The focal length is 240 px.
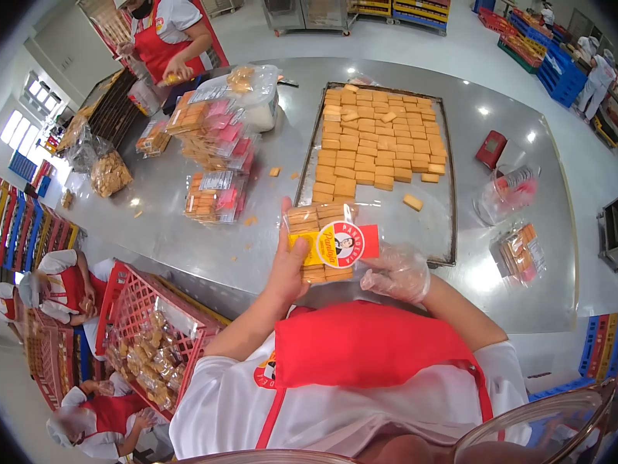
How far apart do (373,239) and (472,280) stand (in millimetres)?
288

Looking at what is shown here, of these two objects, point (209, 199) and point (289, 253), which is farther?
point (209, 199)

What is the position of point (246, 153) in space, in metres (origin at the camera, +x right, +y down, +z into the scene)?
(-0.138, -0.172, 0.489)

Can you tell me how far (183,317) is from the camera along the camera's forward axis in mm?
932

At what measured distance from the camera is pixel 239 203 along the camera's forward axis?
505 millimetres

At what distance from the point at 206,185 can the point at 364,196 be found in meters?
0.336

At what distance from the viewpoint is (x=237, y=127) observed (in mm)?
409

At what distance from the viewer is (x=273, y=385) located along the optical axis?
0.203 metres

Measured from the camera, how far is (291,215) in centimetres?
31.2

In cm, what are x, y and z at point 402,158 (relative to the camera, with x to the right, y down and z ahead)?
(19.4, -15.3, 44.7)

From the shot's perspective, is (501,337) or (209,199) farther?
(209,199)

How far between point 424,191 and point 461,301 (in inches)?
9.20

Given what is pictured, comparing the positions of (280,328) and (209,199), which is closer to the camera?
(280,328)

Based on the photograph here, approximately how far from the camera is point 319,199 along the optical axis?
1.427 feet

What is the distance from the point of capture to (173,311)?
944 millimetres

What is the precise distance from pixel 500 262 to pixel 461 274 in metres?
0.114

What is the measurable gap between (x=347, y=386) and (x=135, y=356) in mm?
1163

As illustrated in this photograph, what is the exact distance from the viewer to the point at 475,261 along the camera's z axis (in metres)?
0.409

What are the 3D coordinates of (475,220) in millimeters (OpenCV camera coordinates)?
(370, -27, 432)

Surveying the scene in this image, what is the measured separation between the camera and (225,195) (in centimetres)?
49.1

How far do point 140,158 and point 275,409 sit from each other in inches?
34.95
